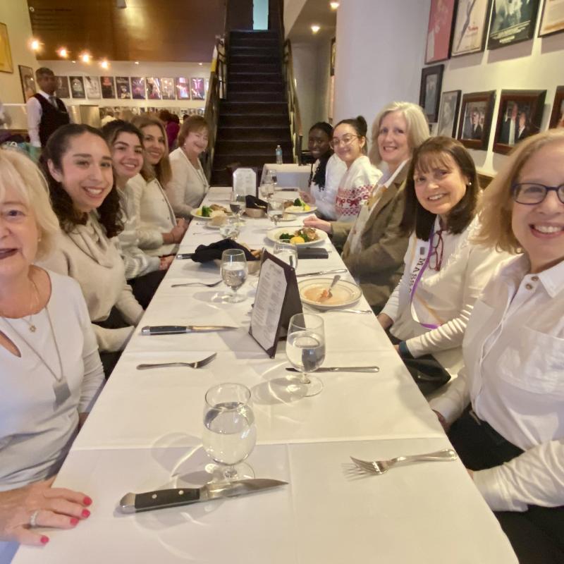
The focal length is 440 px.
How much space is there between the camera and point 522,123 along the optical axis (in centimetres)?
240

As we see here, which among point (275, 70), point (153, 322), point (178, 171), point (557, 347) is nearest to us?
point (557, 347)

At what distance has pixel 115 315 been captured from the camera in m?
2.00

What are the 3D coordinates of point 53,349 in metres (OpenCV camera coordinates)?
(-0.57, 0.17, 1.12)

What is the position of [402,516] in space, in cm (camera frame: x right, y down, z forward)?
(20, 39, 73)

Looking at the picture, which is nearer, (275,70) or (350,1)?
(350,1)

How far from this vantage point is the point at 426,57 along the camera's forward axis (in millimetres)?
3734

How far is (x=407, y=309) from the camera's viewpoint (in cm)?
188

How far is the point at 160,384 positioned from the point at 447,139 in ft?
4.34

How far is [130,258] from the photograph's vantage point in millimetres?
2477

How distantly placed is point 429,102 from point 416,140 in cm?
149

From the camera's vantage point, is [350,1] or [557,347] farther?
[350,1]

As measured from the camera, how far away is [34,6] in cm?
895

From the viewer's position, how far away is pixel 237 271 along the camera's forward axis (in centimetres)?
148

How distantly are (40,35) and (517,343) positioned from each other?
11.0 m

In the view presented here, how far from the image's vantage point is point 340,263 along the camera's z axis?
204 cm

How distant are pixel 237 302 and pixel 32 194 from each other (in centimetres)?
71

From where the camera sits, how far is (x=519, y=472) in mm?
998

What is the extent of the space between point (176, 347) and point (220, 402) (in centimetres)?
42

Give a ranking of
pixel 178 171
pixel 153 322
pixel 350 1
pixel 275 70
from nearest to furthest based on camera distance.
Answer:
pixel 153 322, pixel 178 171, pixel 350 1, pixel 275 70

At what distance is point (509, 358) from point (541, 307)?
5.6 inches

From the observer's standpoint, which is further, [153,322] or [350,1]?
[350,1]

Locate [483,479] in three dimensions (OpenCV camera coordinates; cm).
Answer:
(46, 46, 103)
